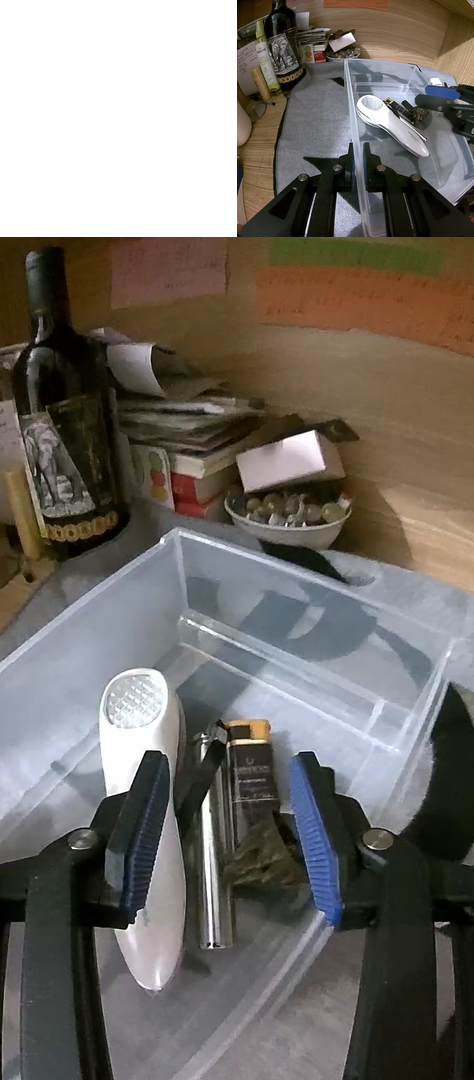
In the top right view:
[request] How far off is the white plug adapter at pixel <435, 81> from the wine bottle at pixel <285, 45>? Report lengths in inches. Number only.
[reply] 16.0
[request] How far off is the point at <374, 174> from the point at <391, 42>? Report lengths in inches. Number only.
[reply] 17.6
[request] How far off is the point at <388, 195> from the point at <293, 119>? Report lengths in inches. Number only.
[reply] 8.1
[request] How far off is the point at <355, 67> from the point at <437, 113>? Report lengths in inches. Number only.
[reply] 9.0
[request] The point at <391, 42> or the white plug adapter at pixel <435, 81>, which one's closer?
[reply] white plug adapter at pixel <435, 81>
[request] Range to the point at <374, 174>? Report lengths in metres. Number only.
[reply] 0.073
